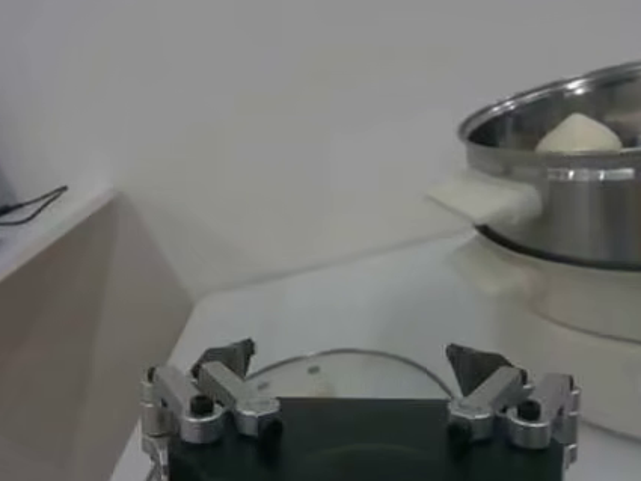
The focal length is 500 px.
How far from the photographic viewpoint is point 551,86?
0.475 m

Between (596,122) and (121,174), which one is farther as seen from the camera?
(121,174)

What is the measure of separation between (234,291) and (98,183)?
0.850ft

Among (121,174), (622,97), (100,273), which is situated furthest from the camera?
(100,273)

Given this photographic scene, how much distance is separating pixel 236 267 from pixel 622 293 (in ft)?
1.886

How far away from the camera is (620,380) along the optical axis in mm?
337

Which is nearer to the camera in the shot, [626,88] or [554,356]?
[554,356]

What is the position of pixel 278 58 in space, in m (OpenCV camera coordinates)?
(-0.058, -0.249, 0.674)

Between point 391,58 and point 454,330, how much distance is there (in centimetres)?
37.3

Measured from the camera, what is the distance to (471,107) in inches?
27.00

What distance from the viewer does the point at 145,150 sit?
725mm

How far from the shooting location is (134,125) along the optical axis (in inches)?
28.10

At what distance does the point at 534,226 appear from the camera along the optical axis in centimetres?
33.4

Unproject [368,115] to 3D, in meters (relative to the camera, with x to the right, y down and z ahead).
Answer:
(0.068, -0.176, 0.695)

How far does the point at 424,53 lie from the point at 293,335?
411 mm

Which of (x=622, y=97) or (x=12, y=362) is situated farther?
(x=12, y=362)

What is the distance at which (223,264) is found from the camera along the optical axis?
2.568 feet

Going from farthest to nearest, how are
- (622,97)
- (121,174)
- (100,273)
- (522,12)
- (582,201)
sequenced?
(100,273)
(121,174)
(522,12)
(622,97)
(582,201)

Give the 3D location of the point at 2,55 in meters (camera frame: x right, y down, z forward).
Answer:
(-0.442, -0.258, 0.689)

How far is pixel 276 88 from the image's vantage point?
0.688 metres

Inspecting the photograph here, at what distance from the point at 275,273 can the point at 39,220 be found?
1.085 ft

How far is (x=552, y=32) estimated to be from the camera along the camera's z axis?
2.117 ft

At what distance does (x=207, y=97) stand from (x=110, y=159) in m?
0.174
